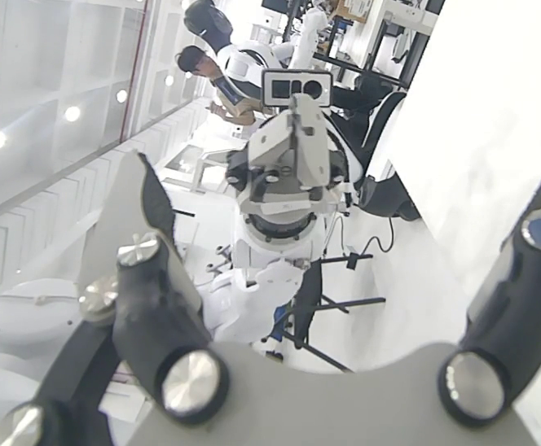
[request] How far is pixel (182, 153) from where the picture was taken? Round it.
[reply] approx. 669 cm
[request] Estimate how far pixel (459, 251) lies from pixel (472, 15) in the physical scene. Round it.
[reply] approx. 32 cm
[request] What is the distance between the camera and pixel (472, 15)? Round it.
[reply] approx. 40 cm
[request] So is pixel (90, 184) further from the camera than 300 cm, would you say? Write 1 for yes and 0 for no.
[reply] 1
